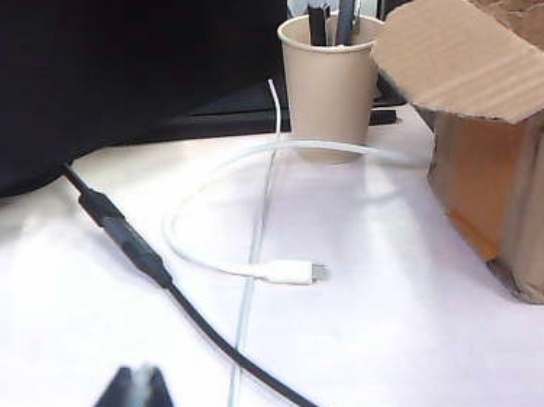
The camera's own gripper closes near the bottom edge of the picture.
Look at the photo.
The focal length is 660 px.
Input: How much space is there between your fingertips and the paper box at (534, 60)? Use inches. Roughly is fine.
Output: 10
